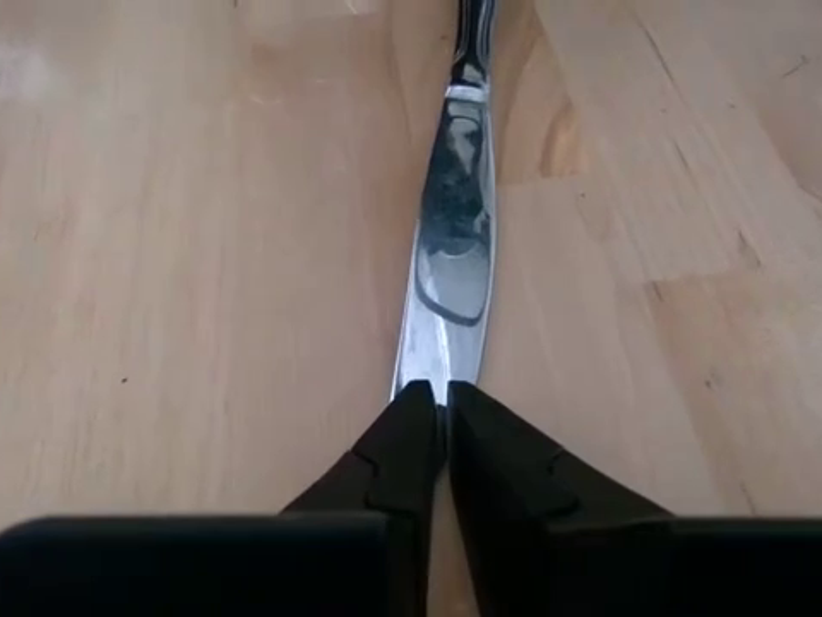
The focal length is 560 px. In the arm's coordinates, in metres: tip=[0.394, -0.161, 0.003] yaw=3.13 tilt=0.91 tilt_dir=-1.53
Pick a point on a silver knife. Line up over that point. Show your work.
Silver knife: at (444, 326)
Going straight down, the gripper lands at: (441, 418)
Error right in the image ≈ 0.002 m
Error up in the image ≈ 0.018 m
Image right, in the arm's axes = (cos(yaw), sin(yaw)) = (cos(3.13), sin(3.13)) = (-1.000, 0.012)
Image up, in the arm's axes = (-sin(yaw), cos(yaw)) = (-0.012, -1.000)
Move = error right × image right + error up × image up = 0.002 × (-1.000, 0.012) + 0.018 × (-0.012, -1.000) = (-0.002, -0.018) m
New position = tip + move = (0.394, -0.161) + (-0.002, -0.018) = (0.392, -0.179) m
Distance to move = √((-0.002)² + (-0.018)²) = 0.018 m
Lined up before moving (within 0.02 m)? 0.018 < 0.02, so yes
